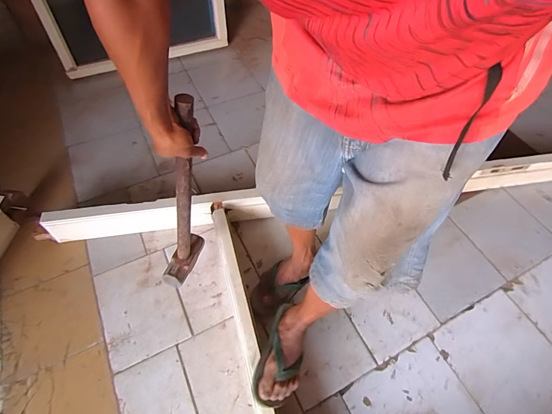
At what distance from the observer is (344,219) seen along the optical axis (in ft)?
1.775

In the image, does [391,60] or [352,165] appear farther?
[352,165]

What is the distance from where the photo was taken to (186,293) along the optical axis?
102.6 centimetres

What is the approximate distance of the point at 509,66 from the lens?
0.353m

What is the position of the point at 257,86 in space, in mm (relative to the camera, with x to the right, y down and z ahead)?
(-101, -638, 1700)

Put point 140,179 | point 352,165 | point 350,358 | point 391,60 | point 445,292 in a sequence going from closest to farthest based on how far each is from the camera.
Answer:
point 391,60 < point 352,165 < point 350,358 < point 445,292 < point 140,179

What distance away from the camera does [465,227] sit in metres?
1.191

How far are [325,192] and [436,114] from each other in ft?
0.995

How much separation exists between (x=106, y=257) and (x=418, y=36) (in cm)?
109.6

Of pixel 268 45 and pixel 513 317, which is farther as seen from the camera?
pixel 268 45

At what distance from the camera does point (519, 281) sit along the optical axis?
1125mm

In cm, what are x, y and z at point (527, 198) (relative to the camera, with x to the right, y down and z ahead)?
(94.7, -3.4, 126.5)

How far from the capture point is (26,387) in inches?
34.38

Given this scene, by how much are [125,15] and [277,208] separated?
0.520 m

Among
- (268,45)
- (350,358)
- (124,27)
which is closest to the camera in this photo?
(124,27)

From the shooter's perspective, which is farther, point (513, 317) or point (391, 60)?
point (513, 317)

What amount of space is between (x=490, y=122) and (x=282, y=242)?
79.9 centimetres

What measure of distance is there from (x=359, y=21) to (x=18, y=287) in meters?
1.187

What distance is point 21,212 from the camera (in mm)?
1083

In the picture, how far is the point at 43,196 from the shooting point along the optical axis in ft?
3.901

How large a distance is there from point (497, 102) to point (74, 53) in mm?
1701

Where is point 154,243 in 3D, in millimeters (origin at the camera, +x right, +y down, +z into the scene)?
(-405, 121, 1107)

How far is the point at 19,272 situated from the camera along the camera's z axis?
1.029m
